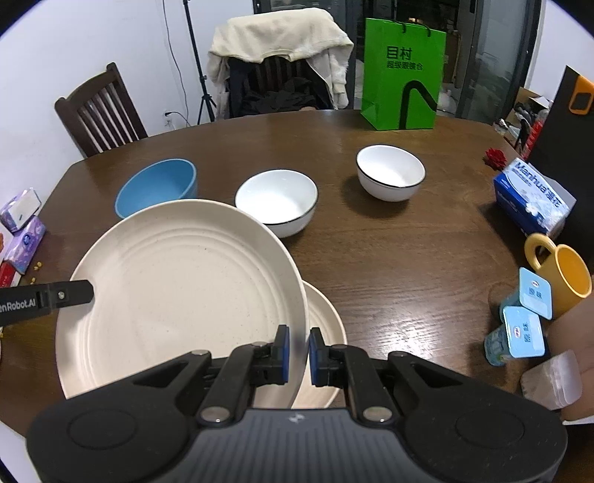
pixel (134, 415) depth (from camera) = 2 inches.
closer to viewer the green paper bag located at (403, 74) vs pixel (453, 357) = Pixel (453, 357).
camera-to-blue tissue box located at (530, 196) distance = 13 inches.
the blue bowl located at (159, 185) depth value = 18 inches.
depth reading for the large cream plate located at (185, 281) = 7 inches.
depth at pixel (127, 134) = 37 inches.
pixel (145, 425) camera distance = 2 inches.
